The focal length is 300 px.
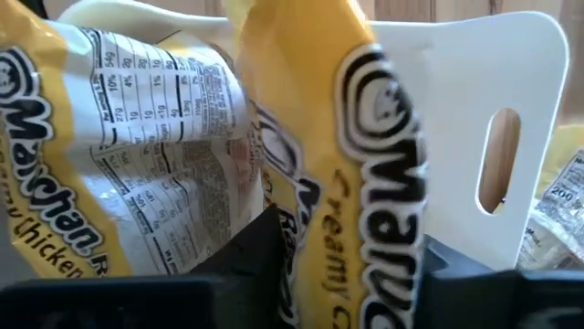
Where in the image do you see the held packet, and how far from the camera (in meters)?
(374, 174), 0.056 meters

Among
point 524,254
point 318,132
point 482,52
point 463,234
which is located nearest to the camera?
point 318,132

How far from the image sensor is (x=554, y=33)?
11.7cm

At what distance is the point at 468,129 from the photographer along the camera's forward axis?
152 millimetres

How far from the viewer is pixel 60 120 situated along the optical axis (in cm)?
7.3

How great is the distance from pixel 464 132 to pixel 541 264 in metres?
0.139

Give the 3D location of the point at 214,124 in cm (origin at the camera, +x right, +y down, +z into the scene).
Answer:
(-3.1, -1.5, 11.2)

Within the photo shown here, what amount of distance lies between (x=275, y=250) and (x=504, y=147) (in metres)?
0.222

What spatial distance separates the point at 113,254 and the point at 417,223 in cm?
9.0

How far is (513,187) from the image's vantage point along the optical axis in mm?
143

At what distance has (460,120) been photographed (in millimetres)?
153

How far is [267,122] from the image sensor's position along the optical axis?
0.242ft

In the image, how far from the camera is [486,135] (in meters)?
0.148

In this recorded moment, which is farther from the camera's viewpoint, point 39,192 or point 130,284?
point 39,192

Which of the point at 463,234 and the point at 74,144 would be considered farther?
the point at 463,234

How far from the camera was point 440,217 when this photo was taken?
6.56 inches

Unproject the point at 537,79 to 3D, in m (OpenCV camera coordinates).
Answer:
(0.104, -0.037, 0.126)

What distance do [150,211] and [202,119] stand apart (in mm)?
36
